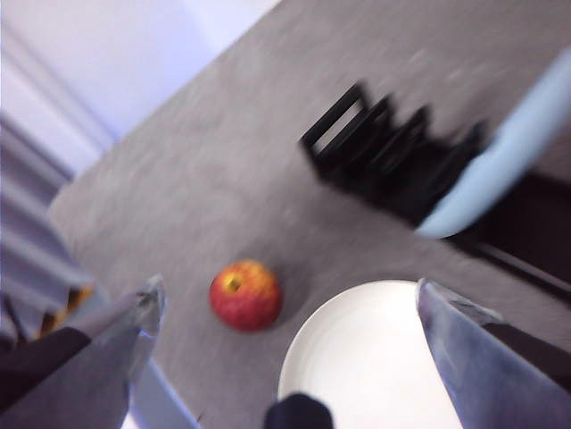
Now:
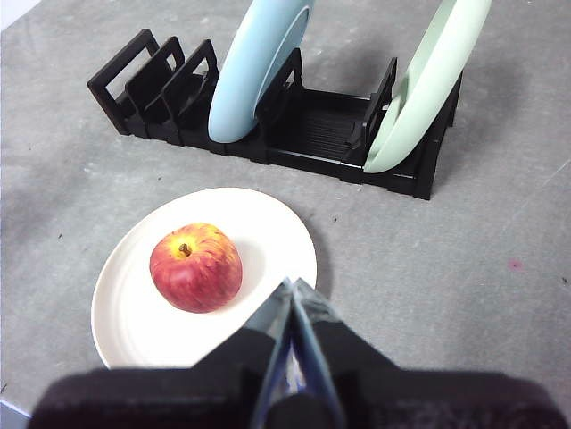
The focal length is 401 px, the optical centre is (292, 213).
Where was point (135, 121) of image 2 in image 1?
[336, 175]
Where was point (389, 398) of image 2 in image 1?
on the gripper
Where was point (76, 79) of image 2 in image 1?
[283, 112]
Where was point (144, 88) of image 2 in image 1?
[351, 146]
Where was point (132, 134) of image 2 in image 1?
[331, 185]
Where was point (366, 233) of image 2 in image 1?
out of view
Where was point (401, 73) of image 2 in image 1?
out of view
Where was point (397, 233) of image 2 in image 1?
out of view
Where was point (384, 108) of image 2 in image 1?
out of view
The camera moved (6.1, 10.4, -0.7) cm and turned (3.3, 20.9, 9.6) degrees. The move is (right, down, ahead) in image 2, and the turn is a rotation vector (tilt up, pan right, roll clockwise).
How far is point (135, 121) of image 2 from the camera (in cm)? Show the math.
Match in image 1: (336, 175)
Lens distortion: small
Without the rotation = (336, 175) rotated by (-3.3, -20.9, -9.6) degrees = (183, 203)
Shift in y = 203 − 121 = 82 px
Pixels from centre = 203 − 213 = -10 px
Depth = (focal length × move down − pixels from centre × move ahead) / shift = (401 × 10.4 − (-10) × (-0.7)) / 82 = (4170.4 − 7) / 82 = 4163.4 / 82 = 50.8 cm
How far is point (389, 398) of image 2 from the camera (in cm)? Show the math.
Match in image 1: it moves with the camera, so can't triangulate
Depth by eye ≈ 5.3 cm
